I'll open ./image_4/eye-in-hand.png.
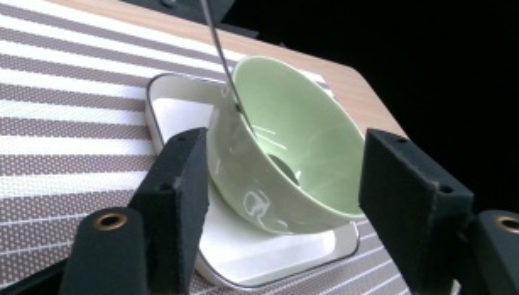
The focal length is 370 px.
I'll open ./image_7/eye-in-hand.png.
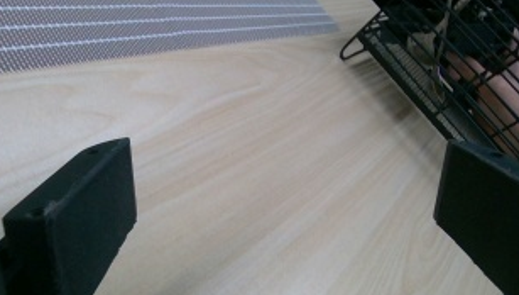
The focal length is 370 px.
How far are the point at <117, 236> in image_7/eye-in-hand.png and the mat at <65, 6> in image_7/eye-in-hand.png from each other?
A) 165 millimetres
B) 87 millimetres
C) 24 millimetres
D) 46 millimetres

A

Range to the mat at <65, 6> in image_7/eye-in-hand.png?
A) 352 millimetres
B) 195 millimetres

B

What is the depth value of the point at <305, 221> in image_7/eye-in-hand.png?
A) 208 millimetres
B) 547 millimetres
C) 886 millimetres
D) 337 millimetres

A

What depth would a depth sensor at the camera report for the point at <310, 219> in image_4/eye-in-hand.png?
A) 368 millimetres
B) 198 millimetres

B

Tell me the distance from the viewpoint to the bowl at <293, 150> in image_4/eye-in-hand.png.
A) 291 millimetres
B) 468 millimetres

A

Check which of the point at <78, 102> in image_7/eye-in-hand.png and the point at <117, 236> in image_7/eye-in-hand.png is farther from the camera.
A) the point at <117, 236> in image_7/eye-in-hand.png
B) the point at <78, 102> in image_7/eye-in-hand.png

B

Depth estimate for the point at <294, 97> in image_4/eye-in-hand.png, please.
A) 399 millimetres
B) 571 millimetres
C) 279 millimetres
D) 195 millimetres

C

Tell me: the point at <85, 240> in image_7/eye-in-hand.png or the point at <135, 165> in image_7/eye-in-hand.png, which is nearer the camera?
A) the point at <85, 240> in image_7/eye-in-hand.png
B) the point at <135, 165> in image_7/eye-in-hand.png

A

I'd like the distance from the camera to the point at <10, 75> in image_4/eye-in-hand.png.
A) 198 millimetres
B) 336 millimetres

A

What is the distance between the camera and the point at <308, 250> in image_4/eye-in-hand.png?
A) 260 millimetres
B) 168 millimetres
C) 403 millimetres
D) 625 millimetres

A

